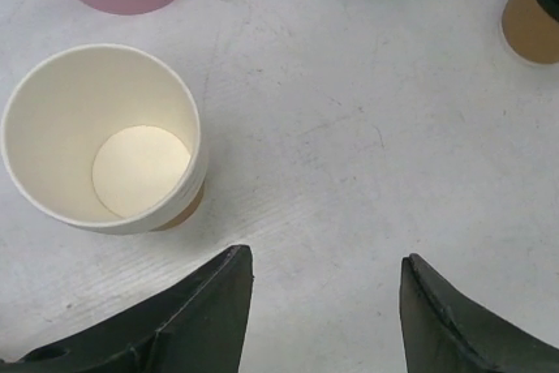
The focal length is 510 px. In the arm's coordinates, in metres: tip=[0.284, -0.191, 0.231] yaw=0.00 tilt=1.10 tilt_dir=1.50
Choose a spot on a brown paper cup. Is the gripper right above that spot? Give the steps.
Brown paper cup: pixel (540, 39)
Going straight down, the gripper lands at: (291, 291)
Error right in the image ≈ 0.174 m
Error up in the image ≈ 0.183 m
Image right, in the arm's axes = (cos(yaw), sin(yaw)) = (cos(0.00), sin(0.00)) = (1.000, 0.000)
Image up, in the arm's axes = (-sin(yaw), cos(yaw)) = (0.000, 1.000)
Move = error right × image right + error up × image up = 0.174 × (1.000, 0.000) + 0.183 × (0.000, 1.000) = (0.174, 0.183) m
Target = tip + move = (0.284, -0.191) + (0.174, 0.183) = (0.458, -0.008) m
Length of the move = √(0.174² + 0.183²) = 0.253 m
Lined up (within 0.02 m)? 0.253 ≥ 0.02, so no
